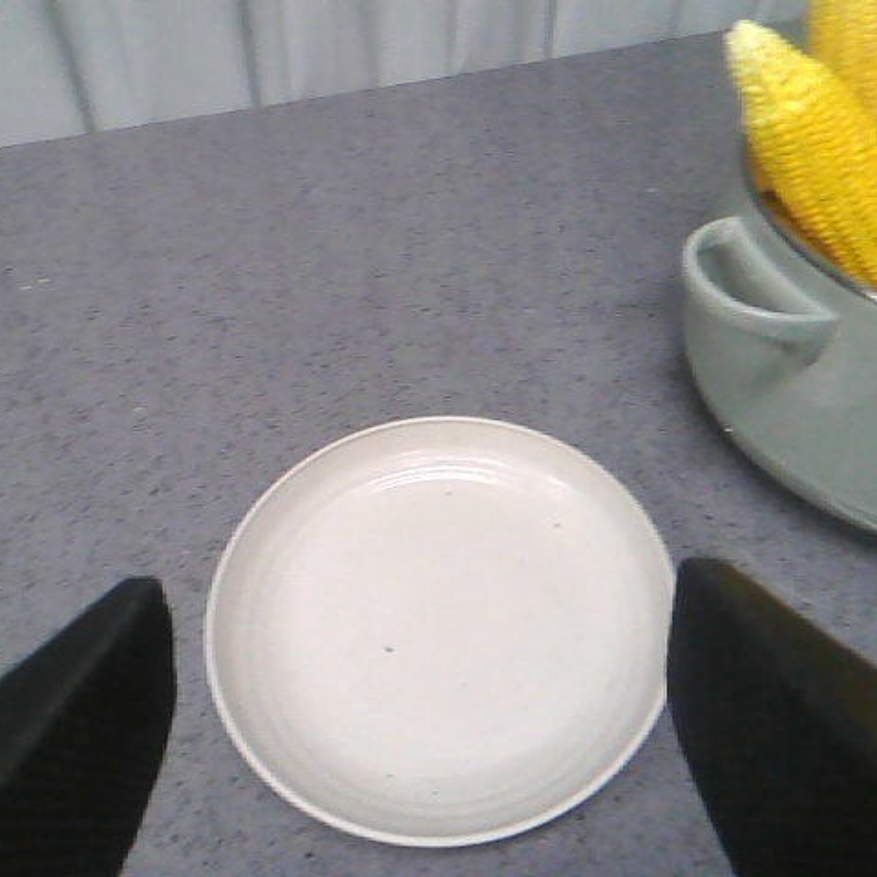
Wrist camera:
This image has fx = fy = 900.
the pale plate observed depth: 398 mm
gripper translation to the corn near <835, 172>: right 170 mm, then up 24 mm, then forward 264 mm
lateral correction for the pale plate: right
